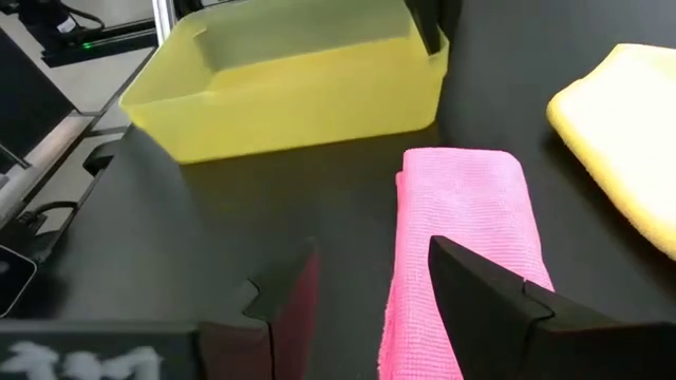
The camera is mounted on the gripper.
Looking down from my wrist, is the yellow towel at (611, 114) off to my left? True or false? false
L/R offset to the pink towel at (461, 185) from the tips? 6.5 cm right
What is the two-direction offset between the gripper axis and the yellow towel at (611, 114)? 16.6 cm right, 2.5 cm up
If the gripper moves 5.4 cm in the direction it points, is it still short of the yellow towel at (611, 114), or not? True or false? true
